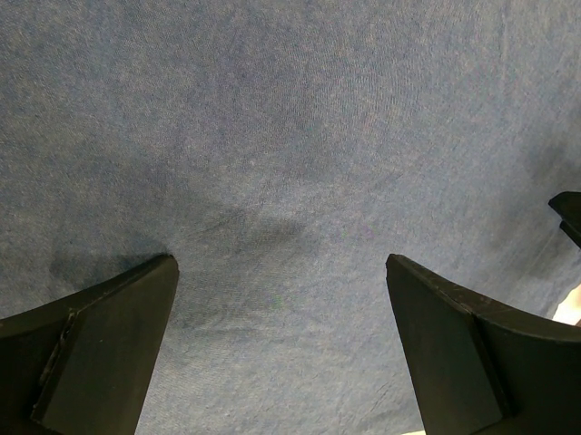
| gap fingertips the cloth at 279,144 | 4.8 centimetres. |
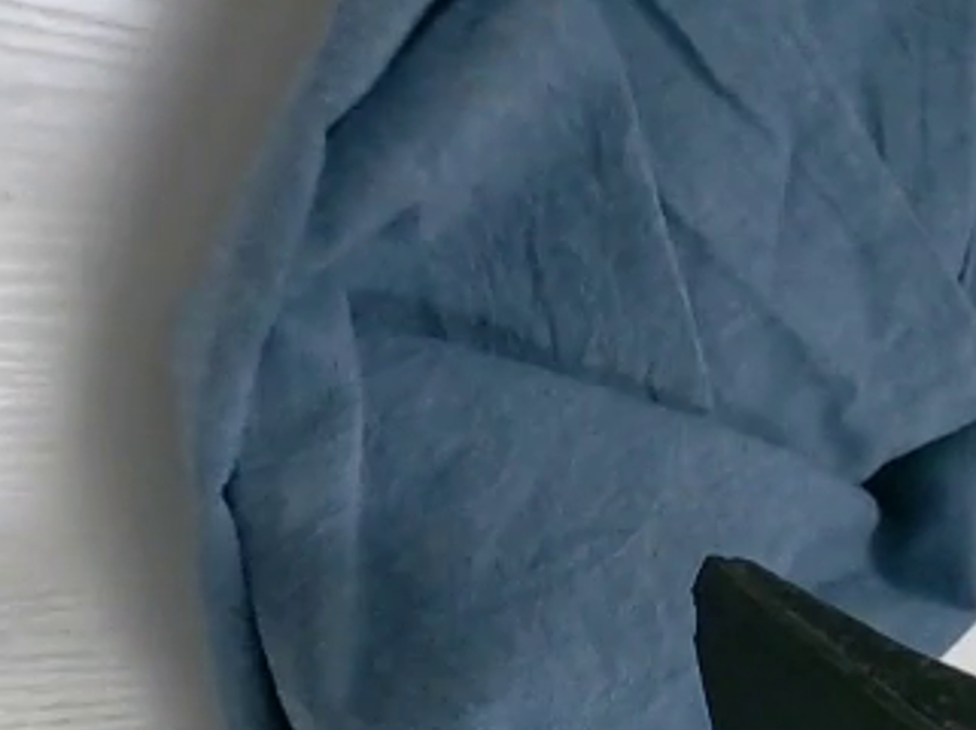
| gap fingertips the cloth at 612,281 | 8.9 centimetres. |
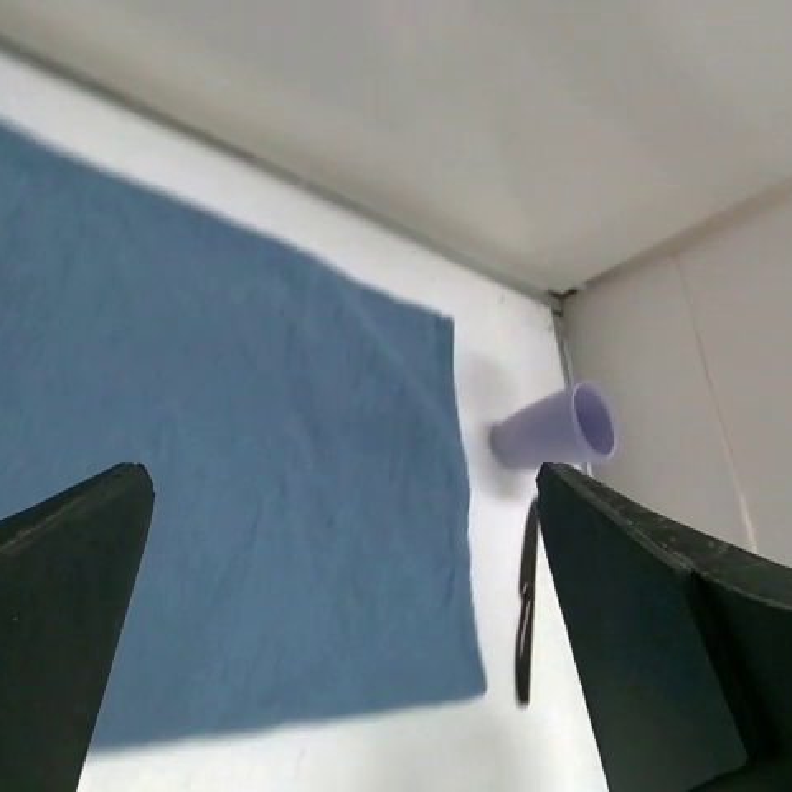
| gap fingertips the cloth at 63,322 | 30.7 centimetres. |
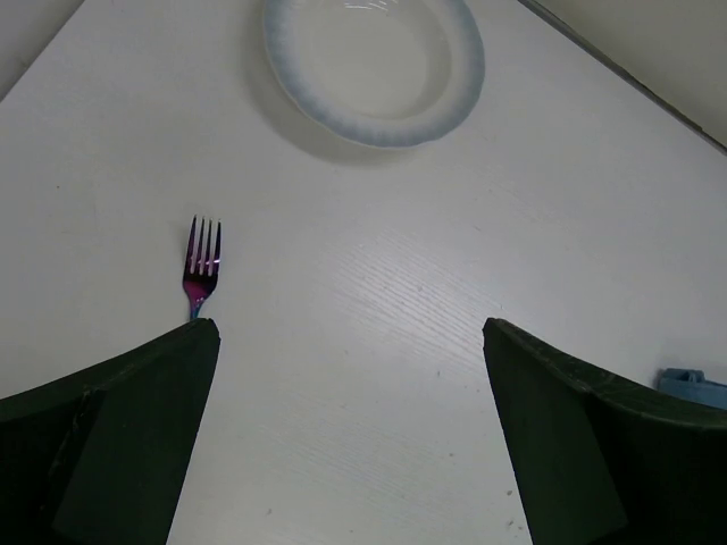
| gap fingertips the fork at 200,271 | 24.5 centimetres. |
